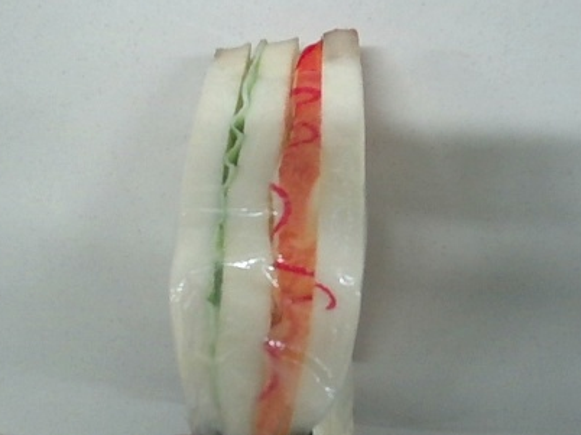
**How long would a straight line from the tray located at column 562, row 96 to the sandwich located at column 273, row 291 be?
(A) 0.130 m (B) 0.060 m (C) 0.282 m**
A

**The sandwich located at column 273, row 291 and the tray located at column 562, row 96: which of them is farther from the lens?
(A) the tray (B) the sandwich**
A

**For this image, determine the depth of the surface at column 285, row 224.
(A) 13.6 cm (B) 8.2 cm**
A

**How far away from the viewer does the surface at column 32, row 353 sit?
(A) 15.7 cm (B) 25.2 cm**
B

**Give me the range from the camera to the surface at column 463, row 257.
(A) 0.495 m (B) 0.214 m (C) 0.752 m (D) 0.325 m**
B

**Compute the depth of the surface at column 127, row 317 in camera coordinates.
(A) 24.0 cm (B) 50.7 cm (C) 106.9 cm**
A

